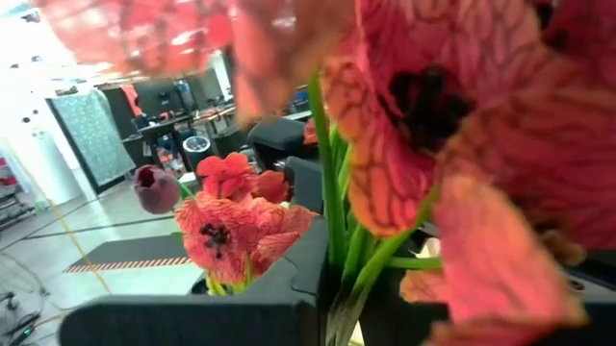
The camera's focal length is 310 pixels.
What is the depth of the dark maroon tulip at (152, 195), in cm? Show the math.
Real size ≈ 3.5 cm
Edges: (145, 210), (164, 172)
Size in pixels = √((164 - 145)² + (210 - 172)²) = 42 px
Depth = focal length × real size / size in pixels = 310 × 3.5 / 42 = 25.8 cm
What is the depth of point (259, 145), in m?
0.173
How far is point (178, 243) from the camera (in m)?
2.787
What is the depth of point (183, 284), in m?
2.176
